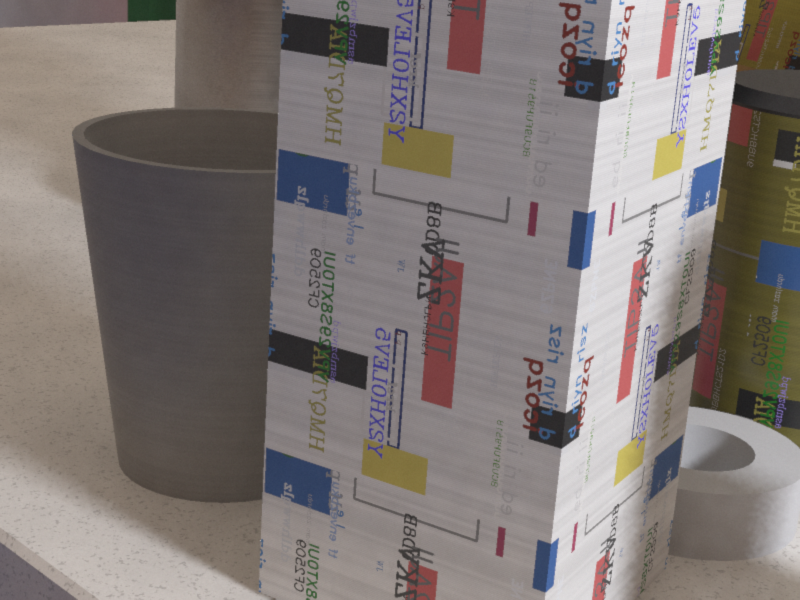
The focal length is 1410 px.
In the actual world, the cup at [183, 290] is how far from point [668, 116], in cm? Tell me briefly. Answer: Somewhere around 13.0 cm.
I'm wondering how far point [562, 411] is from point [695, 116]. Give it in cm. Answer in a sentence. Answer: I get 7.4 cm.
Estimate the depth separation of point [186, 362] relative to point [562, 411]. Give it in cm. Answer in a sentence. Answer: Point [186, 362] is 8.2 cm farther back.
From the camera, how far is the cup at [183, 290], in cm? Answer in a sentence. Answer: I'd estimate 35.2 cm.
